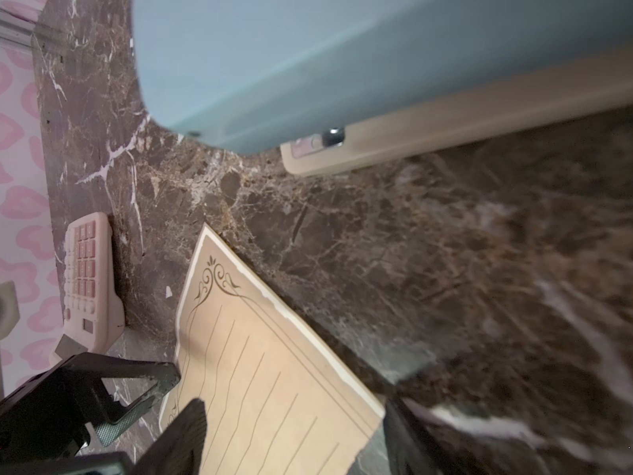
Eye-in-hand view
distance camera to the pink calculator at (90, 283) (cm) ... 22
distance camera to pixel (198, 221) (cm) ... 16
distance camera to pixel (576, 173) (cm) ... 7
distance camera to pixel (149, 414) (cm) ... 23
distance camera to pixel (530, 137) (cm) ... 7
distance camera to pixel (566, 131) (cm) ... 7
